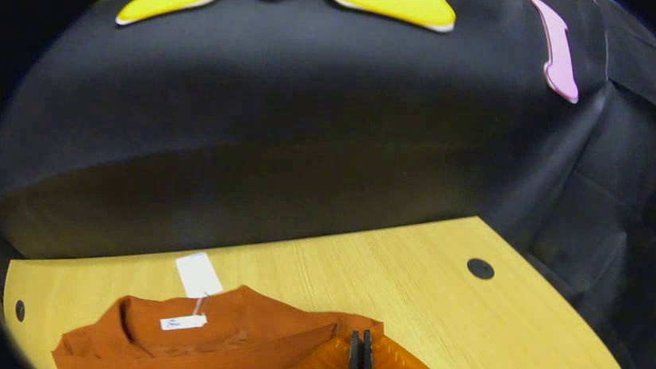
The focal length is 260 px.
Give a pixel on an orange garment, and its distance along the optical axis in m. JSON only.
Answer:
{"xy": [178, 366], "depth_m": 0.145}

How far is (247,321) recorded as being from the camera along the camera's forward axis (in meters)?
0.212

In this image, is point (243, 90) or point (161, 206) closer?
point (243, 90)

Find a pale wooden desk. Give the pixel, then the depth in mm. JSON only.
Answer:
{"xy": [512, 334], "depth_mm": 201}

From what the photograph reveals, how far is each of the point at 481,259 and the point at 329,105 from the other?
1.154ft

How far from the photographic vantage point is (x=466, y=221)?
0.450m

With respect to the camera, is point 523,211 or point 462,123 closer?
point 462,123

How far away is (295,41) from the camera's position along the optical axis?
0.187 metres

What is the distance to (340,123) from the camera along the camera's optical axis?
249mm

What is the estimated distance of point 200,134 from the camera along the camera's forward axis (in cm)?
21.2

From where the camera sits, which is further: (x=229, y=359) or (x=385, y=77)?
(x=385, y=77)

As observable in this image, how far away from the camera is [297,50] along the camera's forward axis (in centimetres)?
19.3

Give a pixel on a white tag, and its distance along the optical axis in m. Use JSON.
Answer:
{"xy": [198, 274], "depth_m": 0.265}

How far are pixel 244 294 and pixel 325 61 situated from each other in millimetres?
277

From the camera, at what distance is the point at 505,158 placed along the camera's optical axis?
359mm

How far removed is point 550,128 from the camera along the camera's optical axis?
0.339 m

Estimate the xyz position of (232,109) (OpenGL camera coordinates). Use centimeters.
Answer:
(-8.7, 7.8, -20.9)

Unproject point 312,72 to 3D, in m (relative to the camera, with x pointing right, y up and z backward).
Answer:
(-0.018, 0.114, -0.208)

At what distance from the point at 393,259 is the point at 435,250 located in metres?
0.080

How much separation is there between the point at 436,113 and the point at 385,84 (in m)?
0.082
